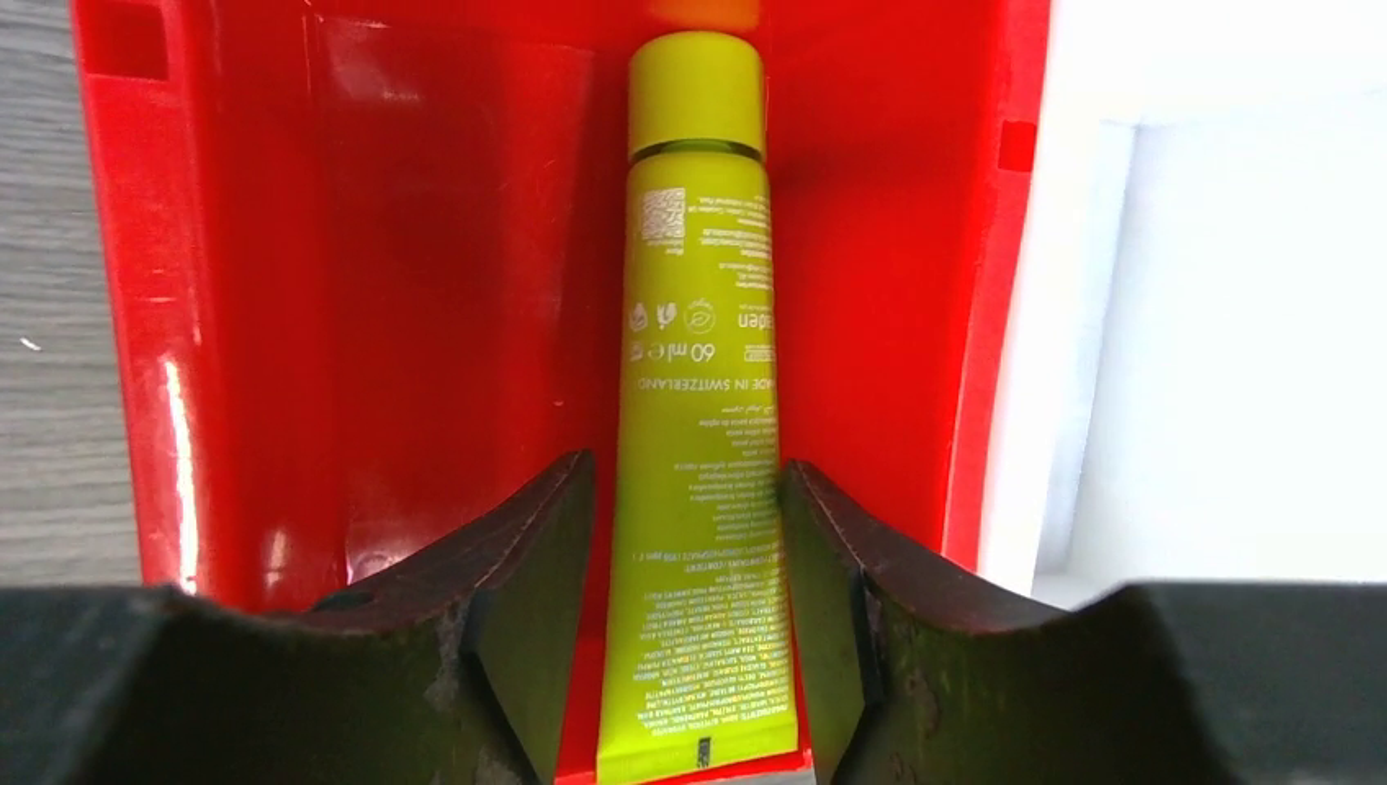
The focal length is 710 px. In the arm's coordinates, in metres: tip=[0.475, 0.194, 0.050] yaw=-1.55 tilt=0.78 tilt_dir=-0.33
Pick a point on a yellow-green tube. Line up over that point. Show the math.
Yellow-green tube: pixel (700, 679)
Going straight down, the gripper lands at: (682, 474)
Offset right in the image ≈ -0.001 m
Offset up in the image ≈ -0.040 m
Image right, in the arm's axes = (cos(yaw), sin(yaw)) = (cos(-1.55), sin(-1.55)) = (0.021, -1.000)
Image up, in the arm's axes = (-sin(yaw), cos(yaw)) = (1.000, 0.021)
Move = offset right × image right + offset up × image up = -0.001 × (0.021, -1.000) + (-0.040) × (1.000, 0.021) = (-0.040, 0.000) m
Target = tip + move = (0.475, 0.194) + (-0.040, 0.000) = (0.435, 0.194) m
Length of the move = √((-0.040)² + 0.000²) = 0.040 m
Lined up before the move (within 0.02 m)? 0.040 ≥ 0.02, so no
